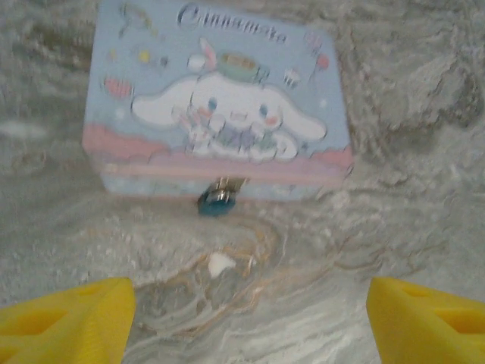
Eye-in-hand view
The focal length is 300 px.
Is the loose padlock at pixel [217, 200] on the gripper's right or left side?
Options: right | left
left
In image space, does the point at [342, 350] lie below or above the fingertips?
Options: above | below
below
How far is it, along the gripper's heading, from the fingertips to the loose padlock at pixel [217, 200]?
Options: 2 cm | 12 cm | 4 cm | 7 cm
12 cm
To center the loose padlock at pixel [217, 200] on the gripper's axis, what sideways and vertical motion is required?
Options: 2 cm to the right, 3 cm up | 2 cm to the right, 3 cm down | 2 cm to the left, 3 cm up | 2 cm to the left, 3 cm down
2 cm to the left, 3 cm down
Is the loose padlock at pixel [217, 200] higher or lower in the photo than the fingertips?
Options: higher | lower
higher
